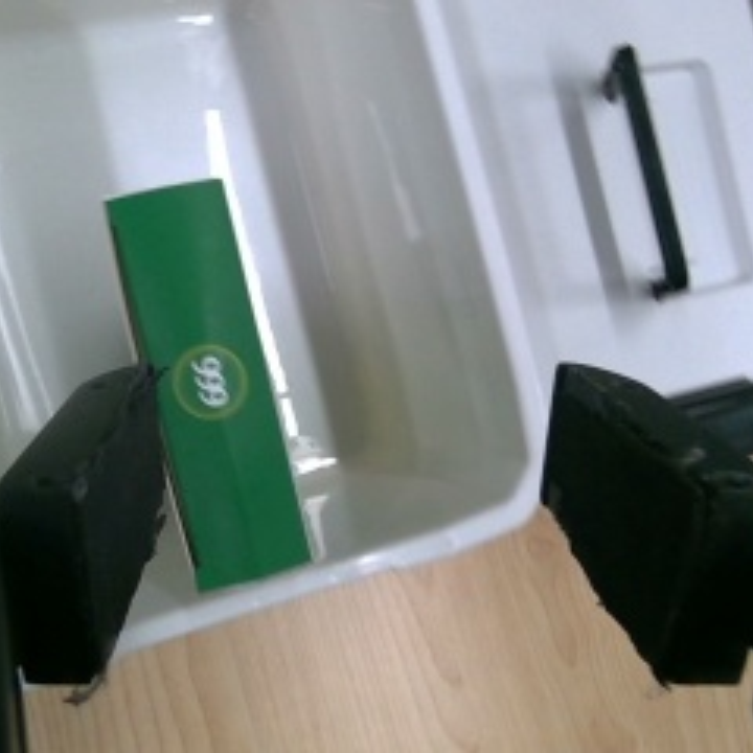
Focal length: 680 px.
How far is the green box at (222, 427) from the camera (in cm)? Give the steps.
Actual size ≈ 9.2 cm
Edges: (162, 185), (260, 578)
Size in pixels = √((260 - 162)² + (578 - 185)²) = 405 px
Depth = focal length × actual size / size in pixels = 680 × 9.2 / 405 = 15.4 cm
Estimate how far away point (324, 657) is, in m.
0.30
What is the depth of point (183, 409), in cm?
15.1
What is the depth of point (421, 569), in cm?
31.0
